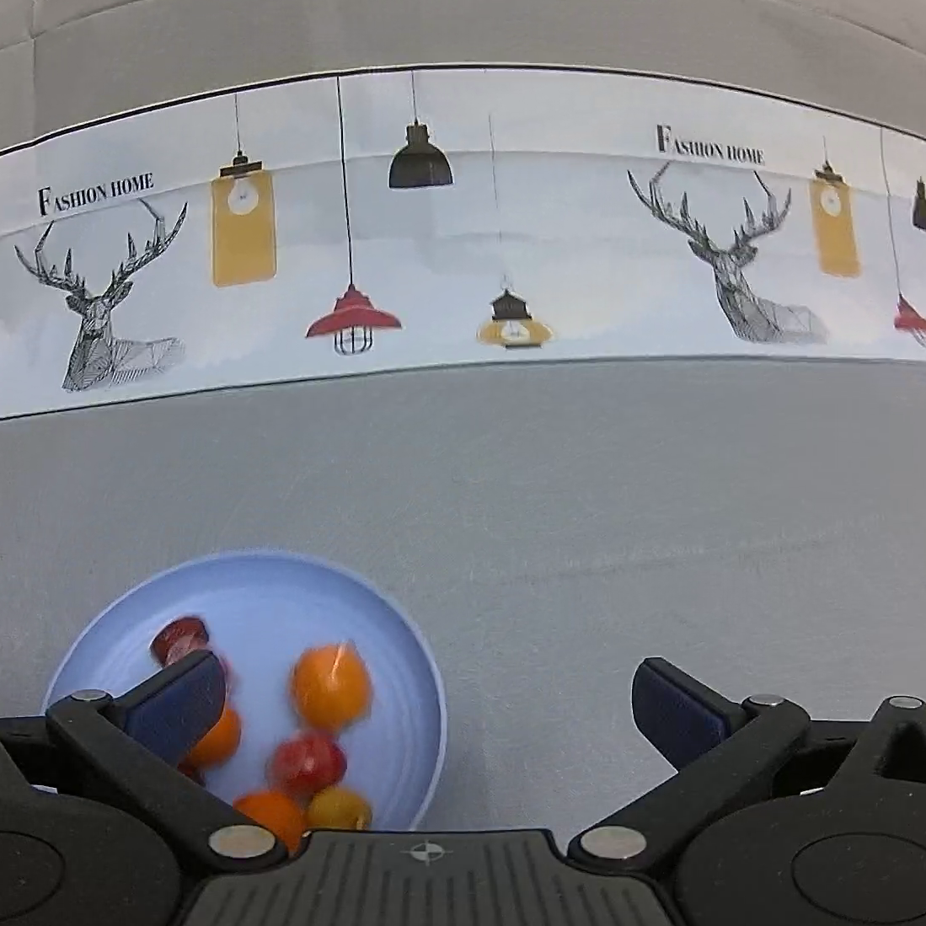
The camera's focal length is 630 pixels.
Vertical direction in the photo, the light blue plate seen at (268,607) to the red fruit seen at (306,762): down.
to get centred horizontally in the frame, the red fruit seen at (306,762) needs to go right.
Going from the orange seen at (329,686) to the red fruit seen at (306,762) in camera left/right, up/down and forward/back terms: 0.8 cm left, 3.0 cm down and 1.9 cm back.
